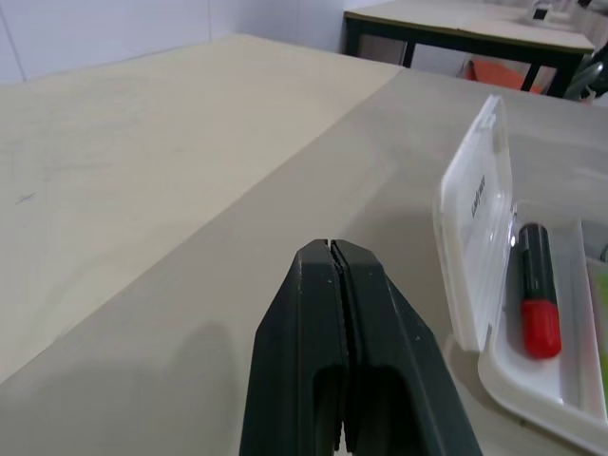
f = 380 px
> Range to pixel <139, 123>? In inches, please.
15.7in
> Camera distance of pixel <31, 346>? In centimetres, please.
17.6cm
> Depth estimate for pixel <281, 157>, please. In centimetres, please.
36.1cm
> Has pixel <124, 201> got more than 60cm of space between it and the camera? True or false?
false
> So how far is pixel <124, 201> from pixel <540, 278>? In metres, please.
0.286m
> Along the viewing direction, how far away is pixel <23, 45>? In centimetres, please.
46.3cm
